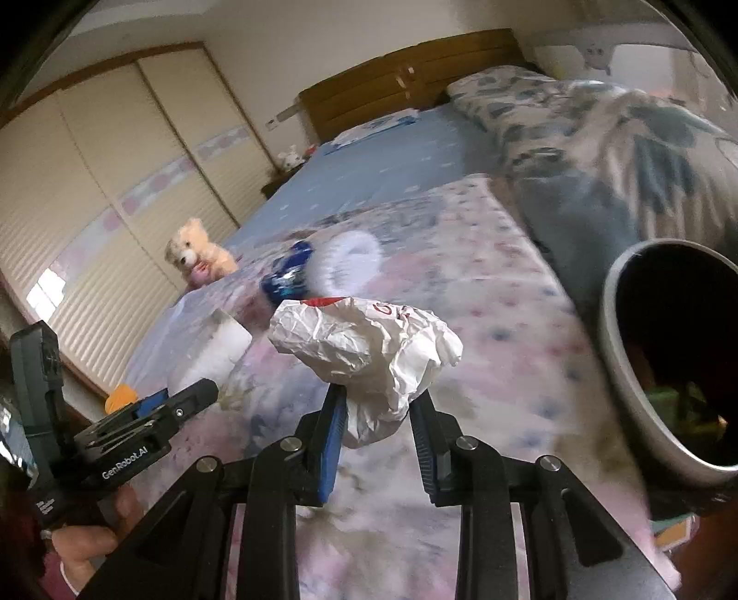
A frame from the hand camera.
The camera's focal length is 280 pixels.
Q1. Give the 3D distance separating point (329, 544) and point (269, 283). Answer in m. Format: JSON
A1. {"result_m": 0.255}

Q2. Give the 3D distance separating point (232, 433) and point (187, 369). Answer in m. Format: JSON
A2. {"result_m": 0.101}

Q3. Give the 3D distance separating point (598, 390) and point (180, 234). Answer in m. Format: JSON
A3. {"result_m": 0.774}

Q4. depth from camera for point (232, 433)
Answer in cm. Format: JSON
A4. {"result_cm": 22.6}

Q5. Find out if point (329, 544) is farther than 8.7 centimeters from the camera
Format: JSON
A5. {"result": true}

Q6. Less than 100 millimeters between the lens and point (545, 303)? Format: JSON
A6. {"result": false}

